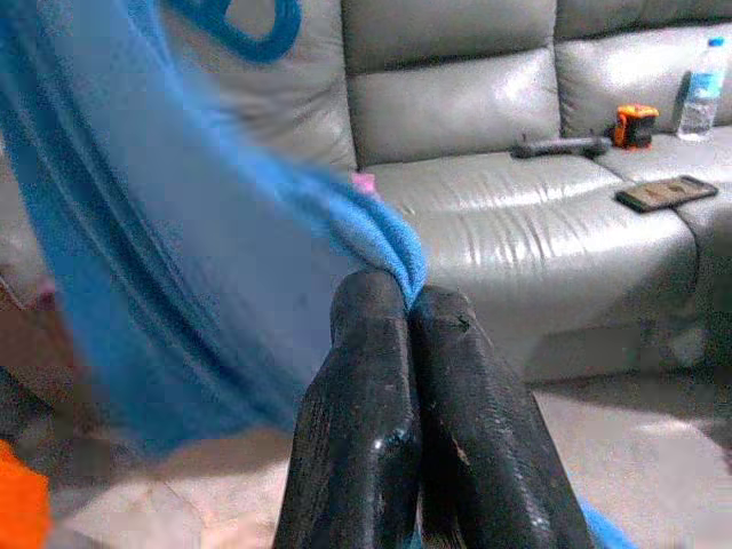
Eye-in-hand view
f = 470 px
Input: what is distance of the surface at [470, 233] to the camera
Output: around 32.0 in
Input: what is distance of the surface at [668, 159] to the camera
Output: around 40.0 in
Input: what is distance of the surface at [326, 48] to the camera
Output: around 41.2 in
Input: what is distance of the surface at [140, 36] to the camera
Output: around 6.6 in
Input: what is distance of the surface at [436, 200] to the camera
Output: around 35.8 in
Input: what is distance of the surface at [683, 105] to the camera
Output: around 44.5 in
